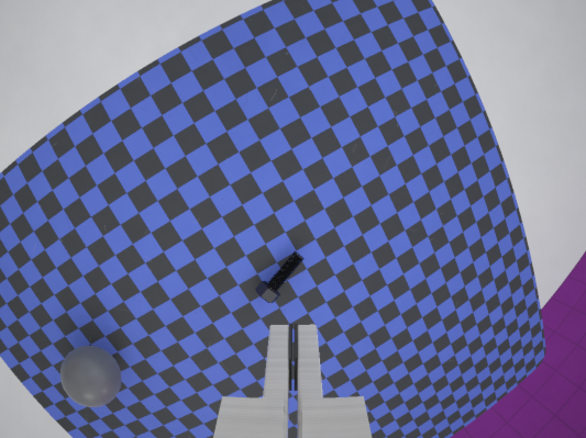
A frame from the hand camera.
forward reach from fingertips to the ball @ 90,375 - 1 in
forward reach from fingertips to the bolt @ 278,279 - 3 in
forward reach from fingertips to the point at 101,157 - 3 in
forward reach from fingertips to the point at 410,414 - 3 in
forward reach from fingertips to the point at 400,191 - 4 in
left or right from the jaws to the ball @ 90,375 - left
